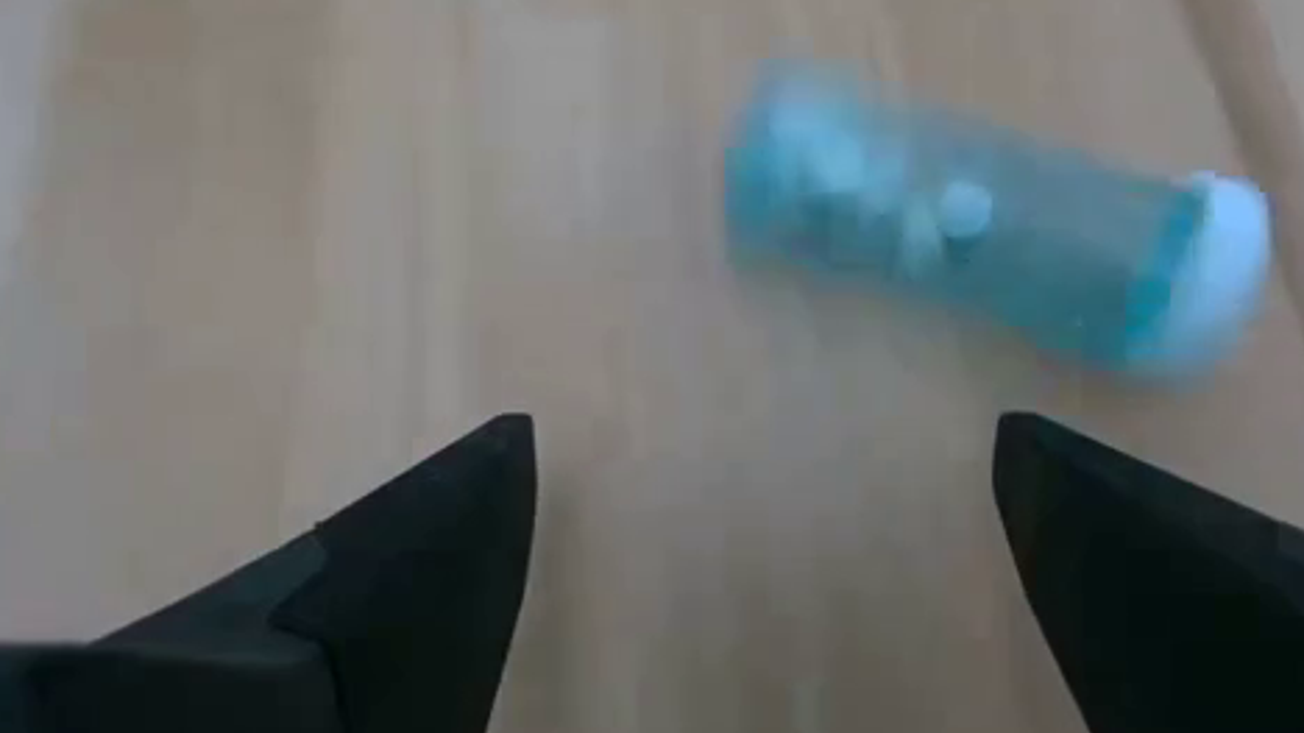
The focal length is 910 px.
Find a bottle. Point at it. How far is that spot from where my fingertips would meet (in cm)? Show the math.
Where the fingertips would meet: pixel (771, 459), depth ~ 11.0 cm
Bottle: pixel (881, 190), depth ~ 13.4 cm
Ahead = object depth - fingertip depth = 13.4 - 11.0 = 2.4 cm
Right of the fingertips ~ 1.9 cm
Down from the fingertips ~ -3.5 cm
Straight-line distance = sqrt(ahead**2 + right**2 + down**2) = sqrt(2.4**2 + 1.9**2 + (-3.5)**2) = 4.6 cm
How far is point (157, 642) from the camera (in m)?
0.056
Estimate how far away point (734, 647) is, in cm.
11.4
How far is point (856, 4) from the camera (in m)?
0.156
